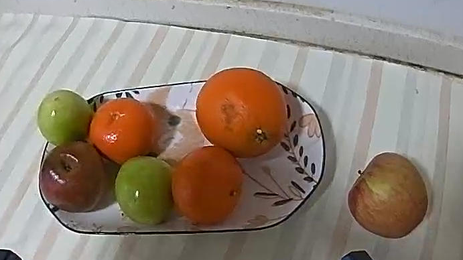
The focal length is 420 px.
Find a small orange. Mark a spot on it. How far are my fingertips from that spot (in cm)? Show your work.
Where the fingertips would meet: pixel (182, 254), depth ~ 12.9 cm
Small orange: pixel (123, 124), depth ~ 37.5 cm
Ahead = object depth - fingertip depth = 37.5 - 12.9 = 24.6 cm
Right of the fingertips ~ -5.1 cm
Down from the fingertips ~ -5.0 cm
Straight-line distance = sqrt(ahead**2 + right**2 + down**2) = sqrt(24.6**2 + (-5.1)**2 + (-5.0)**2) = 25.6 cm
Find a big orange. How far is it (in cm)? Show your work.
Location: (239, 104)
Edges: (195, 112), (286, 112)
Size in pixels = 286 - 195 = 91 px
True size ~ 7.5 cm
Distance from the camera = focal length * true size / size in pixels = 420 * 7.5 / 91 = 34.6 cm
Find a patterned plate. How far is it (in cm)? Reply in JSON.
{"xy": [280, 179], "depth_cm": 36.2}
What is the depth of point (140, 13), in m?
0.511
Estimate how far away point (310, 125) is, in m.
0.365
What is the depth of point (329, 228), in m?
0.337
